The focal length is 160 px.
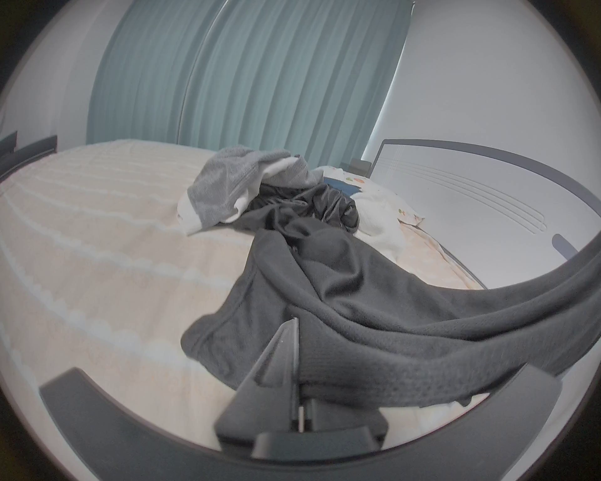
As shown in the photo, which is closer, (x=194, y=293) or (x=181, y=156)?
(x=194, y=293)

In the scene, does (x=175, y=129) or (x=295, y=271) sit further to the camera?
(x=175, y=129)

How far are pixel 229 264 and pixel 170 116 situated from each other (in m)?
1.810

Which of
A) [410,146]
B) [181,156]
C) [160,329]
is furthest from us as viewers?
[410,146]

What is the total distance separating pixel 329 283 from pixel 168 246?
0.180 meters

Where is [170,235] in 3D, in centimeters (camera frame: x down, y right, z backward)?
(-0.6, -16.2, -17.2)

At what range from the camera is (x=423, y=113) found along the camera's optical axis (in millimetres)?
660

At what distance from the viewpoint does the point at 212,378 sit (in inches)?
2.80

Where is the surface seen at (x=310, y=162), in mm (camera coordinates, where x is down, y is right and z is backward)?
(-730, 103, -1427)

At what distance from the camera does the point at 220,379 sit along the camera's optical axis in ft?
0.238

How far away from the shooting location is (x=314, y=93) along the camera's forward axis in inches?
42.18

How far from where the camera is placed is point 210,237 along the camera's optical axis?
7.74 inches

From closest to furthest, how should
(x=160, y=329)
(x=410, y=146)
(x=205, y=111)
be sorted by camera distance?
(x=160, y=329), (x=410, y=146), (x=205, y=111)

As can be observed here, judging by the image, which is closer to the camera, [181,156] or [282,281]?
[282,281]

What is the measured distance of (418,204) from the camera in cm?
65.5

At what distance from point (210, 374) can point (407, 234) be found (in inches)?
26.40

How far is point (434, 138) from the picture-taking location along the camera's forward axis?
23.18 inches

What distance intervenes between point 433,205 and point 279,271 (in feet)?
2.480

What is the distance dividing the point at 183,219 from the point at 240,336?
17.8 cm

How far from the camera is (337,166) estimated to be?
148.0cm

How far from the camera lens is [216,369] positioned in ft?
0.248

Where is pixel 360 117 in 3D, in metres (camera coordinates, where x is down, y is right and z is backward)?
(-1.121, 0.561, -1.212)

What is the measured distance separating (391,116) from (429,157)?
697 millimetres
